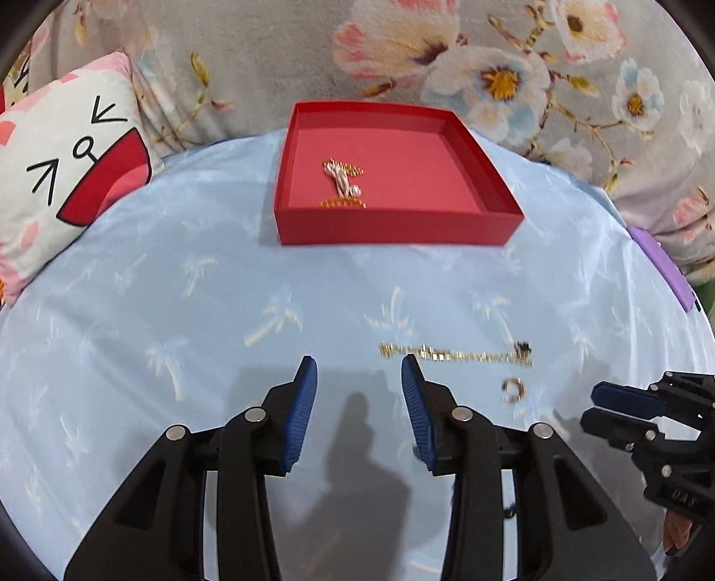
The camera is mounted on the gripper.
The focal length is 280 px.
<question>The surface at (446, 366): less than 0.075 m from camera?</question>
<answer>no</answer>
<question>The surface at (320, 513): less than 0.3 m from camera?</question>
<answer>yes</answer>
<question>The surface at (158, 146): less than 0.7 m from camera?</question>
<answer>yes</answer>
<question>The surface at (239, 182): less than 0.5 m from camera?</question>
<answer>yes</answer>
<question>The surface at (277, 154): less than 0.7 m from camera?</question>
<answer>yes</answer>
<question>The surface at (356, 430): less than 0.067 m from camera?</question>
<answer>no</answer>
